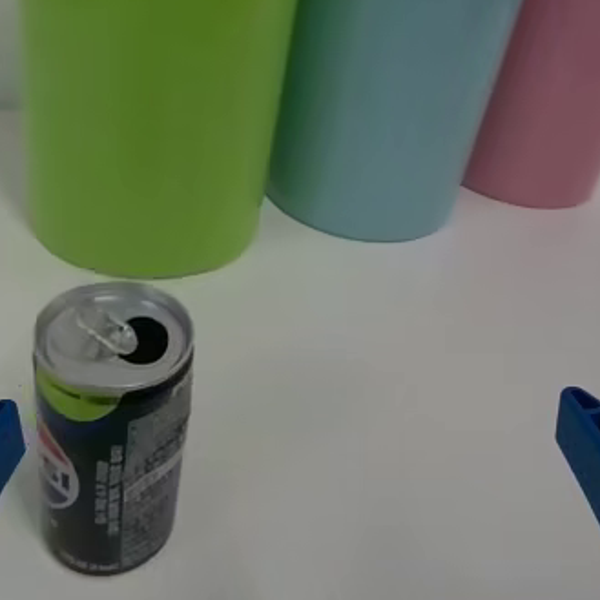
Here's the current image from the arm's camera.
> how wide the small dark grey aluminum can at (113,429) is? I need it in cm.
About 5.0 centimeters
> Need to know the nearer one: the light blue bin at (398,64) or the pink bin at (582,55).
The light blue bin
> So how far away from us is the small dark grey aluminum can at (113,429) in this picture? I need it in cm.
About 22.6 centimeters
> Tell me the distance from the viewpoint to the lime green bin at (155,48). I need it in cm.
About 34.3 centimeters
